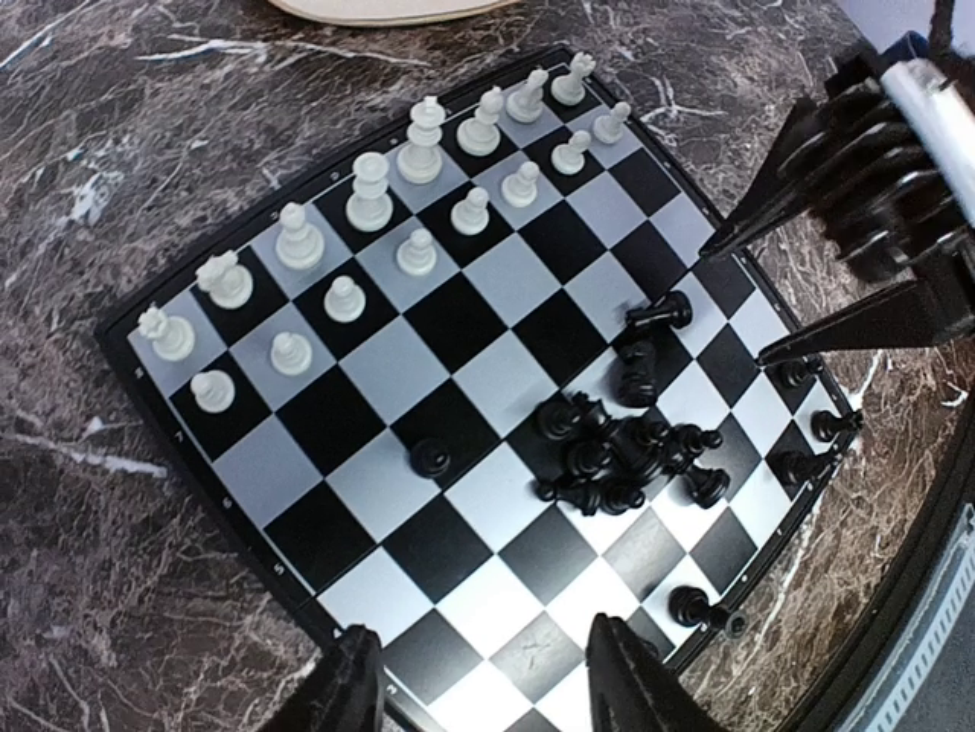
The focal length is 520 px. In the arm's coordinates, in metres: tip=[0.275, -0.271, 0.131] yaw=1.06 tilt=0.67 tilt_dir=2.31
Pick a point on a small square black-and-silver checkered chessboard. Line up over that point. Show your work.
Small square black-and-silver checkered chessboard: at (482, 580)
Where the gripper would land: (422, 566)
Gap right in the image: about 0.024 m
Gap up in the image: about -0.006 m
Image right, in the arm's axes = (cos(yaw), sin(yaw)) = (cos(1.06), sin(1.06)) = (0.489, 0.872)
Image up, in the arm's axes = (-sin(yaw), cos(yaw)) = (-0.872, 0.489)
Move = gap right * image right + gap up * image up = 0.024 * (0.489, 0.872) + (-0.006) * (-0.872, 0.489) = (0.017, 0.018) m
New position = tip + move = (0.275, -0.271) + (0.017, 0.018) = (0.292, -0.253) m
Length of the move = sqrt(0.017^2 + 0.018^2) = 0.025 m
Lined up already (within 0.02 m)? 0.025 >= 0.02, so no
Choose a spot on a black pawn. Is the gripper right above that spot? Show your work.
Black pawn: at (827, 426)
Where the gripper would land: (422, 566)
Gap right in the image: about 0.209 m
Gap up in the image: about 0.050 m
Image right, in the arm's axes = (cos(yaw), sin(yaw)) = (cos(1.06), sin(1.06)) = (0.489, 0.872)
Image up, in the arm's axes = (-sin(yaw), cos(yaw)) = (-0.872, 0.489)
Move = gap right * image right + gap up * image up = 0.209 * (0.489, 0.872) + 0.050 * (-0.872, 0.489) = (0.059, 0.207) m
New position = tip + move = (0.275, -0.271) + (0.059, 0.207) = (0.334, -0.064) m
Length of the move = sqrt(0.059^2 + 0.207^2) = 0.215 m
Lined up (within 0.02 m)? 0.215 >= 0.02, so no
